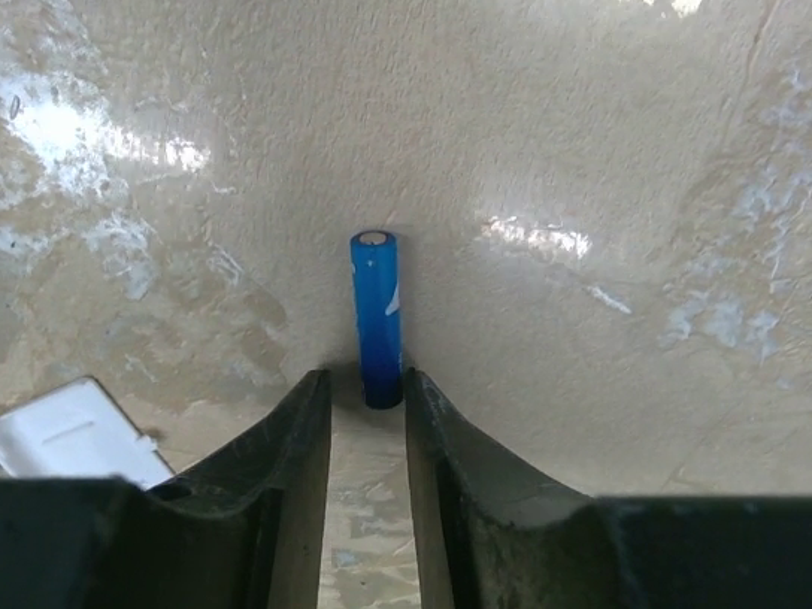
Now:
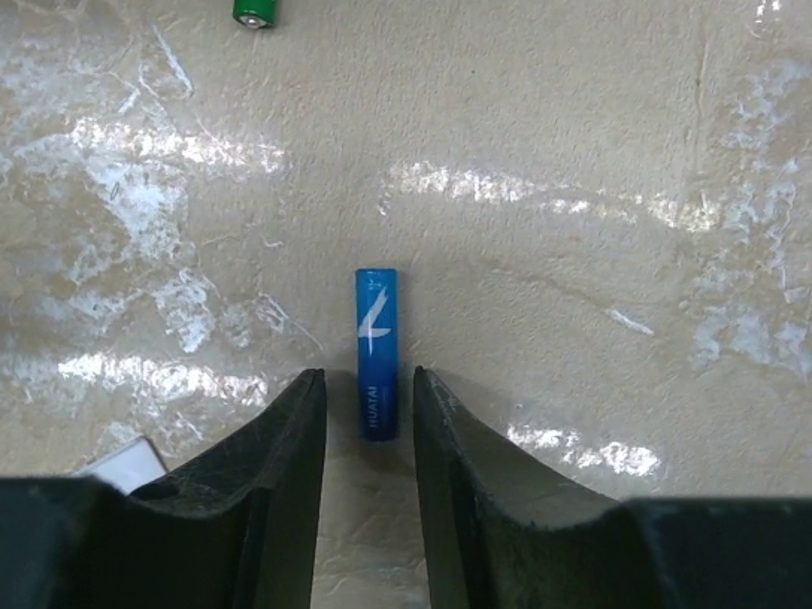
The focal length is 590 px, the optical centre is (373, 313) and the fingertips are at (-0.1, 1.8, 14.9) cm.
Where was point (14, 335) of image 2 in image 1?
out of view
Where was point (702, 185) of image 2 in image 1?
[723, 165]
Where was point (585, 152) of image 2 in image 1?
[603, 114]
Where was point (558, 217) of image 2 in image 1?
[558, 186]
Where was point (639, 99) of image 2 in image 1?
[682, 53]
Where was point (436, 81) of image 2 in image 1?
[436, 0]
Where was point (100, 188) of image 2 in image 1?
out of view
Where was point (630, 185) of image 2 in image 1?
[645, 157]
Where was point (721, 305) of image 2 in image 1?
[705, 290]
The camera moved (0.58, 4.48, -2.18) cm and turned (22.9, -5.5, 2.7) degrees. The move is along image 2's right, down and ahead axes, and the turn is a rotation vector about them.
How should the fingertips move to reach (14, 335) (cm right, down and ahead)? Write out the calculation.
In image 1: out of view, so can't triangulate
Depth ≈ 16.3 cm
Right of the camera ≈ -10.1 cm
Down from the camera ≈ 0.6 cm
From the fingertips = (right, down, depth) - fingertips = (-10.1, 0.6, 16.3) - (-0.1, 1.8, 14.9) = (-10.0, -1.2, 1.4) cm
Would closing now pinch that exact spot? no
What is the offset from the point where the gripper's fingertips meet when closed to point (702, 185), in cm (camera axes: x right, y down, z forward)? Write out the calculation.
In image 1: (723, 165)
Lens distortion: small
With the camera's turn undone = (723, 165) rotated by (-22.9, 5.5, -2.7) degrees = (792, 385)
Parallax in y = 385 - 185 = 200 px
Pixels from centre = 385 - 313 = 72 px
Depth = (focal length × move down - pixels from centre × move ahead) / parallax = (590 × 4.48 - 72 × (-2.18)) / 200 = (2643.2 - (-156.96)) / 200 = 2800.16 / 200 = 14.0 cm
Right of the camera = (x - centre x) × depth / focal length = (702 - 373) × 14.0 / 590 = 7.8 cm
Down from the camera = (y - centre y) × depth / focal length = (185 - 313) × 14.0 / 590 = -3.0 cm
From the fingertips = (right, down, depth) - fingertips = (7.8, -3.0, 14.0) - (-0.1, 1.8, 14.9) = (7.9, -4.8, -0.9) cm
Would closing now pinch that exact spot? no
